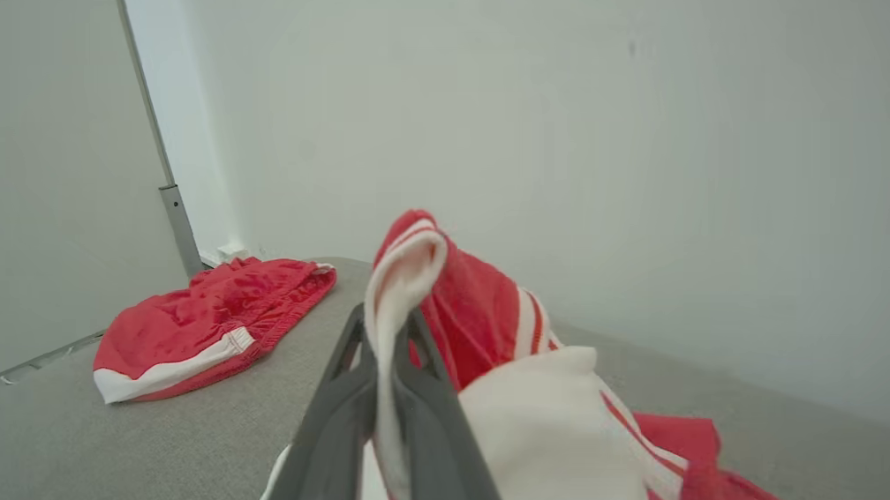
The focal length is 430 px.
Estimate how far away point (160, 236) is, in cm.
106.2
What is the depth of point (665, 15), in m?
0.403
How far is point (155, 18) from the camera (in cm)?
94.9
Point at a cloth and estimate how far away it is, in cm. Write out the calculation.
Pixel: (186, 339)
Opposite edges: (96, 383), (332, 267)
Apparent span = √((332 − 96)² + (383 − 267)²) = 263 px
True span ≈ 25.5 cm
Depth = focal length × true span / apparent span = 430 × 25.5 / 263 = 41.7 cm
